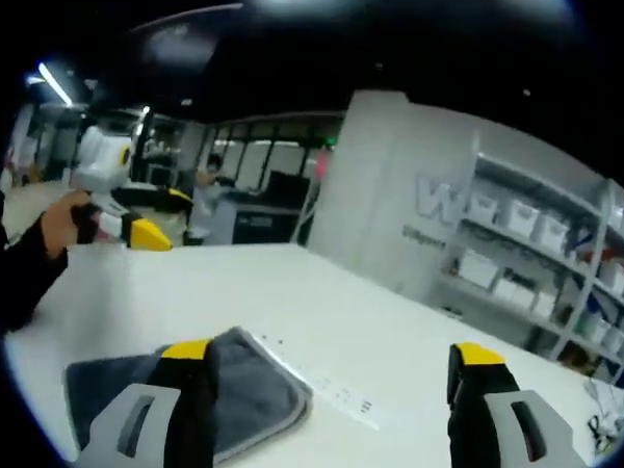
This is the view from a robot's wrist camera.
The spot at pixel (339,232) appears at a camera distance of 9.0ft.
The spot at pixel (306,292) has a depth from the camera of 2.1ft.
The distance from the camera to the spot at pixel (379,114) is 8.0ft.
A string stretched from the spot at pixel (403,348) to the spot at pixel (379,114) would measure 9.1ft.
